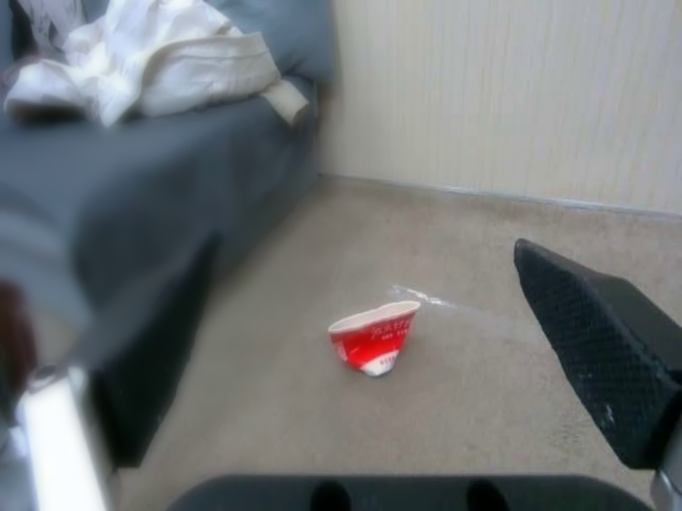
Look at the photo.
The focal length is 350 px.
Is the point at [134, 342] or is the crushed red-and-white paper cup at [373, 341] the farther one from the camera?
the crushed red-and-white paper cup at [373, 341]
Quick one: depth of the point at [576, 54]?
about 853mm
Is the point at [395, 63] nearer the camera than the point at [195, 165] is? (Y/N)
N
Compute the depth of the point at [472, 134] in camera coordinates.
about 1022mm
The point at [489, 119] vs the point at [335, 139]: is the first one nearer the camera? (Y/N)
Y
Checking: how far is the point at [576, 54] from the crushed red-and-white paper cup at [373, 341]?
about 758mm
